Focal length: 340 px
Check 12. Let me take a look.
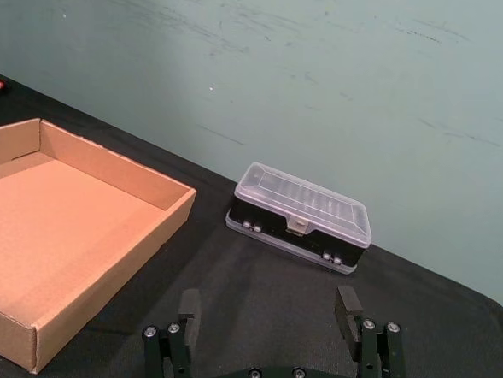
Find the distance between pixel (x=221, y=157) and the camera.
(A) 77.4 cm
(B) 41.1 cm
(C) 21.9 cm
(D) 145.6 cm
(A)
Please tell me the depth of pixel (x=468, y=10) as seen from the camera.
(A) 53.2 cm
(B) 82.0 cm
(A)
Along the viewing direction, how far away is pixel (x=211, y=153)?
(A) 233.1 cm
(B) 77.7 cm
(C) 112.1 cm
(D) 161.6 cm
(B)
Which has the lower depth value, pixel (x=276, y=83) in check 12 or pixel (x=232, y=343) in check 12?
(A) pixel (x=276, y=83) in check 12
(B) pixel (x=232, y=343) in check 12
(B)
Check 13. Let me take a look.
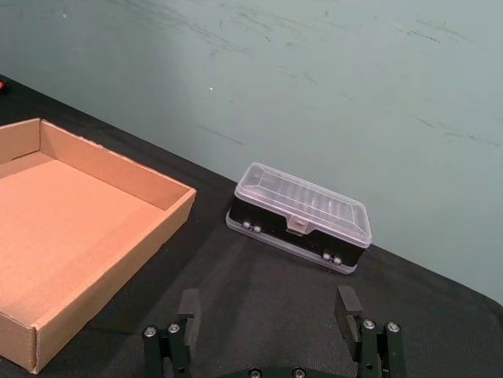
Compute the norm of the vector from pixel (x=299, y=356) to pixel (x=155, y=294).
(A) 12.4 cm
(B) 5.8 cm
(A)
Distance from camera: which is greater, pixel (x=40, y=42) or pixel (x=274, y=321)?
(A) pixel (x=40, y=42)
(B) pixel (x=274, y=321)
(A)
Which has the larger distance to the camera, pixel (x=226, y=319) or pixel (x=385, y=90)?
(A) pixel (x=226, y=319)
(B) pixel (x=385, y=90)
(B)
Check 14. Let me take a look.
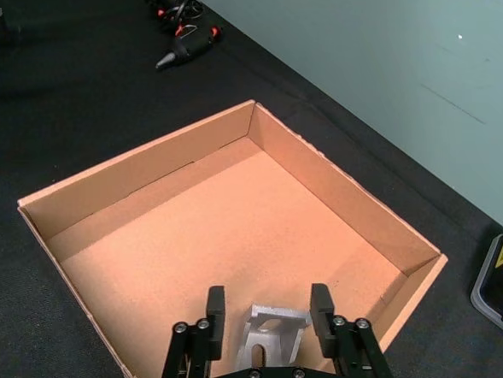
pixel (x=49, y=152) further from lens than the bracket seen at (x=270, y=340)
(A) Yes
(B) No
(A)
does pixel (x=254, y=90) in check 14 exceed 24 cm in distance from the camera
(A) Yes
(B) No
(A)
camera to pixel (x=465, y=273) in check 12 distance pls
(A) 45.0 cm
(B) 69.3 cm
(B)
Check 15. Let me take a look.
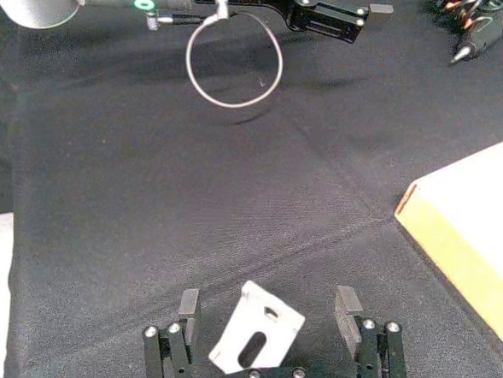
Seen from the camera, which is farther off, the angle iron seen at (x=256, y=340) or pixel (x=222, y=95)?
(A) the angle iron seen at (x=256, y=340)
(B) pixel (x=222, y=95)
(B)
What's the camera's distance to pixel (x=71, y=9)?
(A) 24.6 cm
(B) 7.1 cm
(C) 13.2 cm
(A)
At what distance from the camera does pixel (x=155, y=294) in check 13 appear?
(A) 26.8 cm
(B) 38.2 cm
(A)
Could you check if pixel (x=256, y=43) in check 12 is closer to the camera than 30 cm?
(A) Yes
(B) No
(B)
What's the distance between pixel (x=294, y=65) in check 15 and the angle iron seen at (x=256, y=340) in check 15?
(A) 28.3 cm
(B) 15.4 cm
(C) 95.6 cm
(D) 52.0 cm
(A)
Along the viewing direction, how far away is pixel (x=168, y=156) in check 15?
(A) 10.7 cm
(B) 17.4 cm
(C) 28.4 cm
(C)
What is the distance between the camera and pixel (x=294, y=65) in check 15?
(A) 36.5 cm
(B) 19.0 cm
(A)
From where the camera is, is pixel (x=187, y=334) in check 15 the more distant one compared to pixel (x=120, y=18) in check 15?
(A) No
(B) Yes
(A)
